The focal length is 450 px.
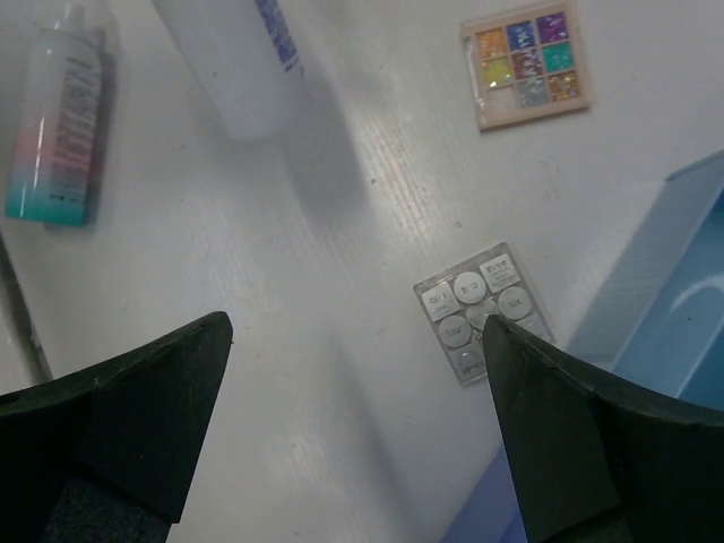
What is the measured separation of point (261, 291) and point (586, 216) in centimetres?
21.9

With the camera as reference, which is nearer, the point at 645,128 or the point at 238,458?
the point at 645,128

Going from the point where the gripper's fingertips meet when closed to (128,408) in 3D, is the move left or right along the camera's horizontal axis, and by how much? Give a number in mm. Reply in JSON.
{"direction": "left", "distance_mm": 44}

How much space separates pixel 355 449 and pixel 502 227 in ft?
0.576

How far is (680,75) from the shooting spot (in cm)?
27.2

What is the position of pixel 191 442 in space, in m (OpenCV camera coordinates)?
(-0.049, 0.048, 0.120)

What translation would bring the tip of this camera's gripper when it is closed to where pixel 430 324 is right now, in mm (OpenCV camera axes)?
(43, 17, 138)

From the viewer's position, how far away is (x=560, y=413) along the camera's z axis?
8.9 centimetres

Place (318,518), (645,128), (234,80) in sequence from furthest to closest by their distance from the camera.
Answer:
(318,518) > (645,128) > (234,80)

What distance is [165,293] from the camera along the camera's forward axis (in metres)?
0.318

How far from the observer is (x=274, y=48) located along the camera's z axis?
0.172 m

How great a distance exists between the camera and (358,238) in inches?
11.77

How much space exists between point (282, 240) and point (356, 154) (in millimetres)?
78

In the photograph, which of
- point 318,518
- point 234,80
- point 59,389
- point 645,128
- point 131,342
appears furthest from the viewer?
point 131,342

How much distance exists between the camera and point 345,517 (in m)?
0.296

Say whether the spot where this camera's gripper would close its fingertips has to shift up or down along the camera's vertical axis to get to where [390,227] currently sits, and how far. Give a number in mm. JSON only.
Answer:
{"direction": "up", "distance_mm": 46}

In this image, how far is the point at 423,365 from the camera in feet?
0.954

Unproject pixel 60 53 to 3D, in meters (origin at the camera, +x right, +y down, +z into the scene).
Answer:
(-0.207, -0.142, 0.291)

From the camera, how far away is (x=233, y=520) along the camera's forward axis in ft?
1.008

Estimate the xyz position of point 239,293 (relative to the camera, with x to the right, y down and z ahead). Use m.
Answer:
(-0.093, 0.018, 0.310)

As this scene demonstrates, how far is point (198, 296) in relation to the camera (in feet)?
1.033

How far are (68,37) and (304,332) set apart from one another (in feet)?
0.832

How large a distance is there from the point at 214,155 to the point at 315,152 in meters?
0.074

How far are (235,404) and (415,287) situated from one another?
0.149m

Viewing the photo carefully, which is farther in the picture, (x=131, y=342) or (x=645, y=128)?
(x=131, y=342)

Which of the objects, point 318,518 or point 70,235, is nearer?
point 318,518

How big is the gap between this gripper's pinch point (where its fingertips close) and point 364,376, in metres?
0.156
